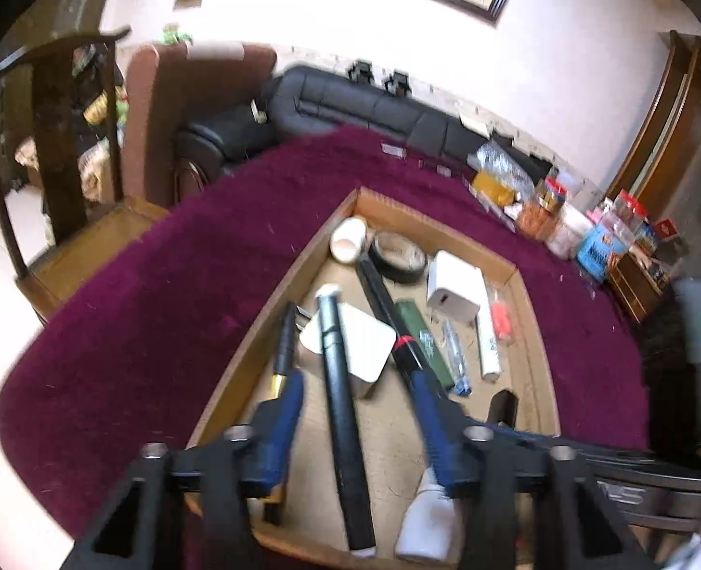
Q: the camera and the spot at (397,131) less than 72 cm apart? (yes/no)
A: No.
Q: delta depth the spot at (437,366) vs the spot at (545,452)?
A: ~12.9 cm.
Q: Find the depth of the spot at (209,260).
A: ~20.7 cm.
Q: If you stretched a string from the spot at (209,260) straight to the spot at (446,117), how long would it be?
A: ~157.6 cm.
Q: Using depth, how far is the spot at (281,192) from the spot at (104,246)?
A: ~51.1 cm.
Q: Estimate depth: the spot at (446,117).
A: ~135.3 cm.
